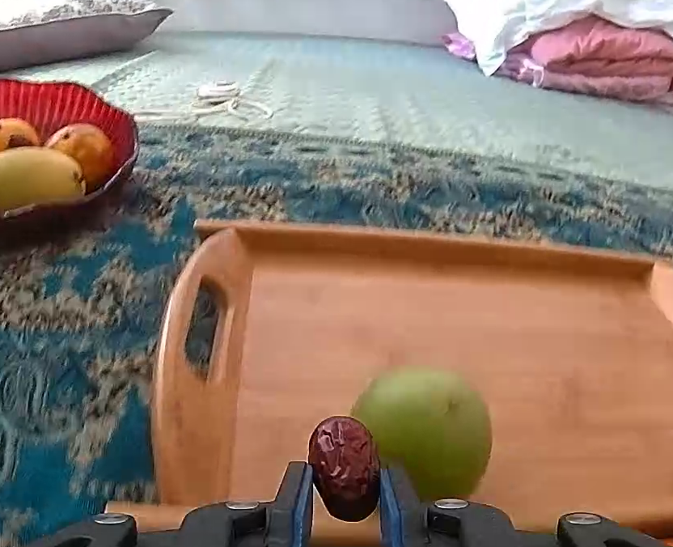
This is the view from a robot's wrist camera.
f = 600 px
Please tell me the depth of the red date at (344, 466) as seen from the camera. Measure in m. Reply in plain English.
The depth is 0.137 m.
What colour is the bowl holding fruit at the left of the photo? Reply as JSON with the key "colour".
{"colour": "red"}
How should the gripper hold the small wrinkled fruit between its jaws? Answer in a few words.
Gently, without squashing it
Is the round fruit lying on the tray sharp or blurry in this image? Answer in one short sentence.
The round fruit on the tray looks somewhat blurry.
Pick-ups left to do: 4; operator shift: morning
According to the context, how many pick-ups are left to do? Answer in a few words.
4 pick-ups
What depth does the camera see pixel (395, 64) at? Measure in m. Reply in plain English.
Approximately 1.322 m.
